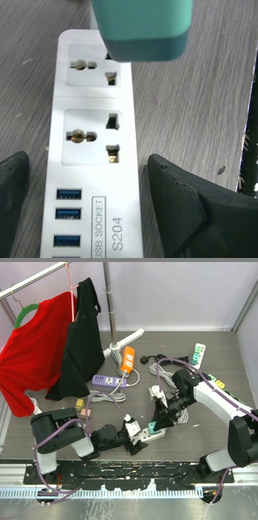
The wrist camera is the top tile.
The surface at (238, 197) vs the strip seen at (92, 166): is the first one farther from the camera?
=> No
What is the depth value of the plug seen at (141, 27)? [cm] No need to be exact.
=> Maybe 6 cm.
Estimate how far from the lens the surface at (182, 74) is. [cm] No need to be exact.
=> About 20 cm from the camera.
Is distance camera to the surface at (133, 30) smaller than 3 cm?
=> No
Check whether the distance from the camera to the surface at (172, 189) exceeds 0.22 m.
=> No
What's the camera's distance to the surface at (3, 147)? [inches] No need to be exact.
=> 6 in, roughly.
